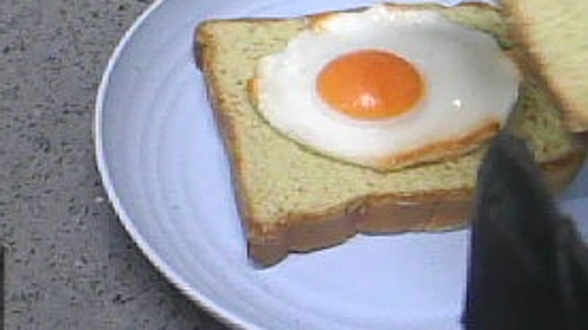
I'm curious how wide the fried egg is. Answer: That'd be about 10.2cm.
